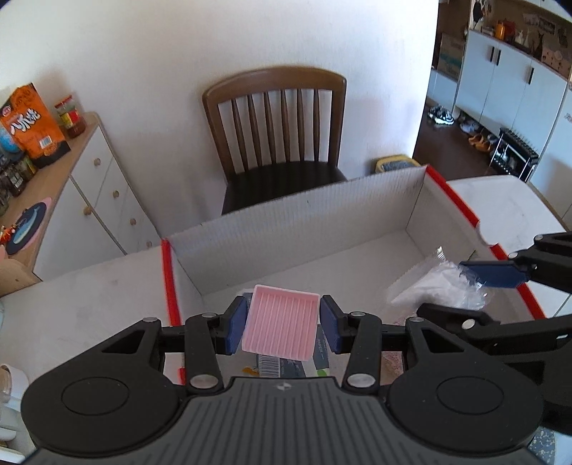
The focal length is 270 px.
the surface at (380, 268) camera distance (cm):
29.9
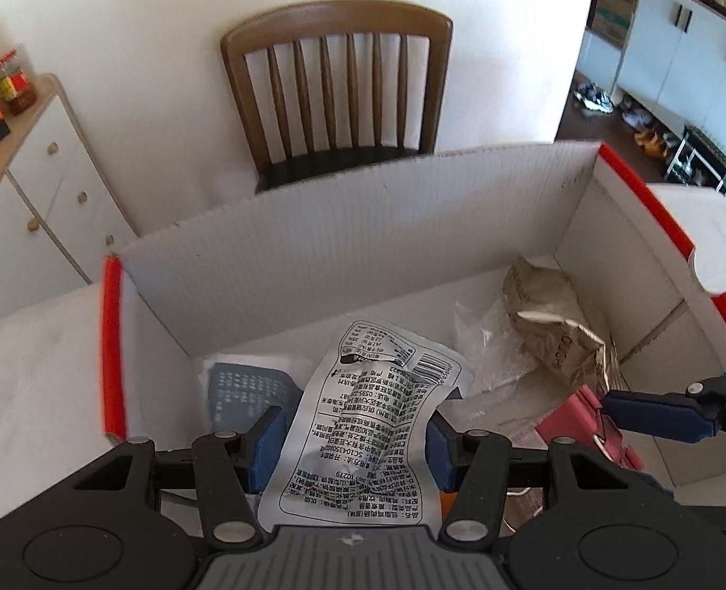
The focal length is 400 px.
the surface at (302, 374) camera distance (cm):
19.4
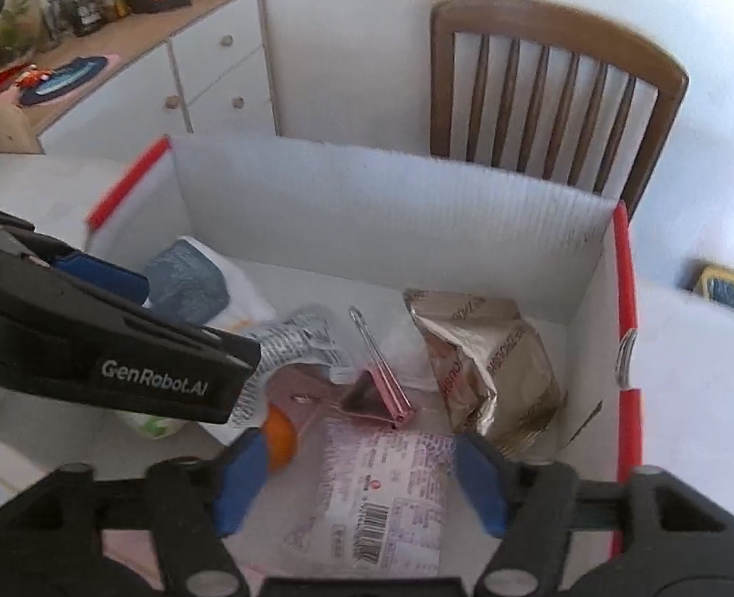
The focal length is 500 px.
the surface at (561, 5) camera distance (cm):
72.6
